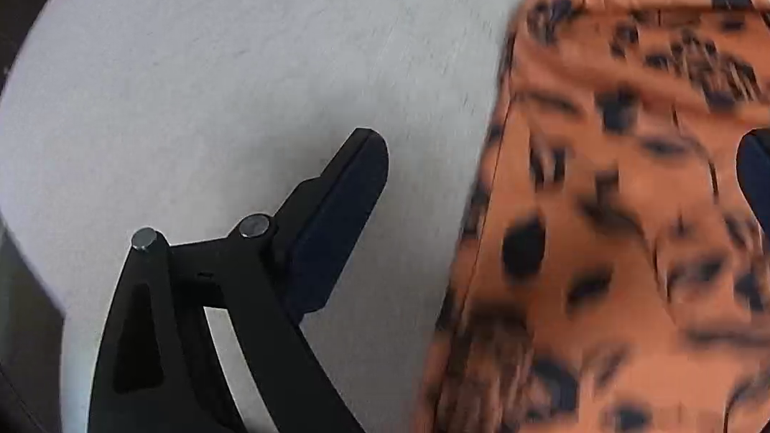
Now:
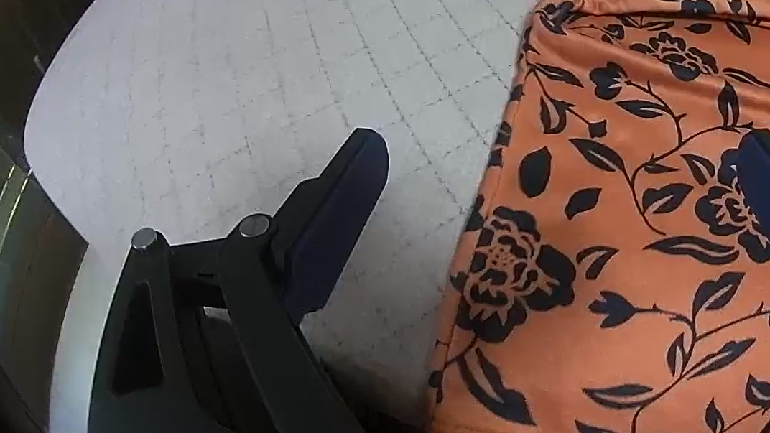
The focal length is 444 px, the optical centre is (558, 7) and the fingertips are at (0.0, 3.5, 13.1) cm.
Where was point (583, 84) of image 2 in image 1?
[586, 111]
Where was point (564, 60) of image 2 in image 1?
[560, 80]
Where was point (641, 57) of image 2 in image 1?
[662, 72]
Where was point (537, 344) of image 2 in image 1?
out of view
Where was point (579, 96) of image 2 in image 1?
[581, 129]
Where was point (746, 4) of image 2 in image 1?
out of view
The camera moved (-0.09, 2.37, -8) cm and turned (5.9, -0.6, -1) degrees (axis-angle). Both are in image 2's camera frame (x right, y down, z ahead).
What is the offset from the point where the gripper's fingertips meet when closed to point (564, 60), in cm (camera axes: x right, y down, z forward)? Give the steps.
Match in image 1: (560, 80)
Lens distortion: small
Without the rotation = (560, 80) rotated by (-5.9, 0.6, 1) degrees = (563, 128)
Shift in y = 128 - 60 = 68 px
Pixels from centre = 128 - 7 = 121 px
Depth = (focal length · move down - pixels from centre · move ahead) / shift = (444 · 2.37 - 121 · (-8)) / 68 = (1052.28 - (-968)) / 68 = 2020.28 / 68 = 29.7 cm
Right of the camera = (x - centre x) · depth / focal length = (564 - 558) · 29.7 / 444 = 0.4 cm
Down from the camera = (y - centre y) · depth / focal length = (60 - 7) · 29.7 / 444 = 3.5 cm
Offset = (right, down, depth) - fingertips = (0.4, 3.5, 29.7) - (0.0, 3.5, 13.1) = (0.4, 0.0, 16.6) cm
Would closing now pinch that exact spot? no
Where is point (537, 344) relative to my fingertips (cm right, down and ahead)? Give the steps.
Match in image 1: out of view, so can't triangulate
Estimated depth ≈ 15.8 cm
Right of the camera ≈ -1.0 cm
Down from the camera ≈ 15.3 cm
Offset = (right, down, depth) - fingertips = (-1.0, 15.3, 15.8) - (0.0, 3.5, 13.1) = (-1.0, 11.8, 2.7) cm
Would closing now pinch that exact spot? no
